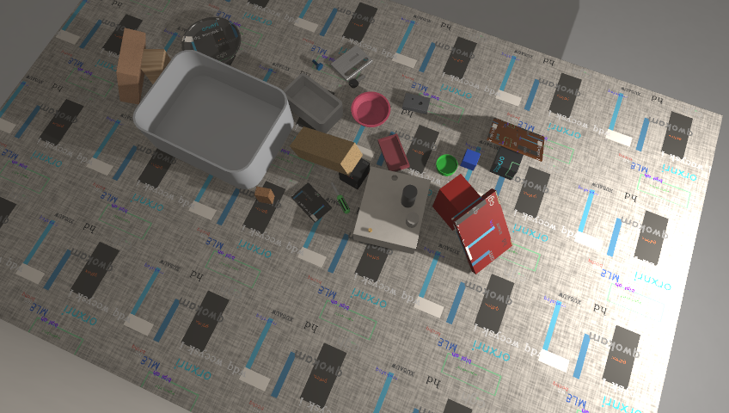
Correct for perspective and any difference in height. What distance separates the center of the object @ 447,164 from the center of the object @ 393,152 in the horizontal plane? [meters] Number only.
0.128
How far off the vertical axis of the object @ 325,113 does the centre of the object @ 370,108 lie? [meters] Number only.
0.140
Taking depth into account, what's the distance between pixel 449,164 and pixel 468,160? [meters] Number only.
0.050
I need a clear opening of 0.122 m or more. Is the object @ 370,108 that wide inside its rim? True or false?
False
